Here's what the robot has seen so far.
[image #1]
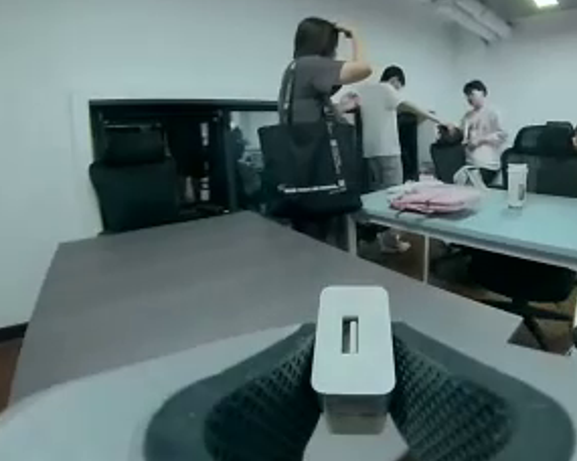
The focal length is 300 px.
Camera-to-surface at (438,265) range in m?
2.22 m
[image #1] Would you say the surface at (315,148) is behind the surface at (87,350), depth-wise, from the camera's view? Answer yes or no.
yes
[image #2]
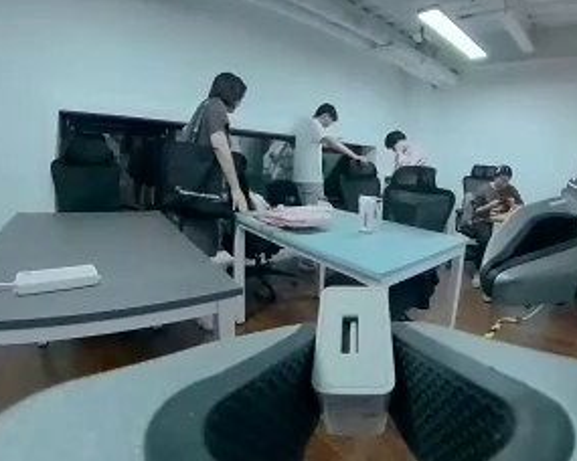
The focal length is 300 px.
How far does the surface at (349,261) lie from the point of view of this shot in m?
1.16 m
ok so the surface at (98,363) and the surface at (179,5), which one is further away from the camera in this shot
the surface at (179,5)
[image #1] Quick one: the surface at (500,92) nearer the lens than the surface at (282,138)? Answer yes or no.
no
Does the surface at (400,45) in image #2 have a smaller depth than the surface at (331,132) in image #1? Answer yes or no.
no
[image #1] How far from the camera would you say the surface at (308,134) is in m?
1.21 m
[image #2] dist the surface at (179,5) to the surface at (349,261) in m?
2.51 m
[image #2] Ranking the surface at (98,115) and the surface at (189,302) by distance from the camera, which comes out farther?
the surface at (98,115)
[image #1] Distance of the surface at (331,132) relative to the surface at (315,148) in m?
0.10 m
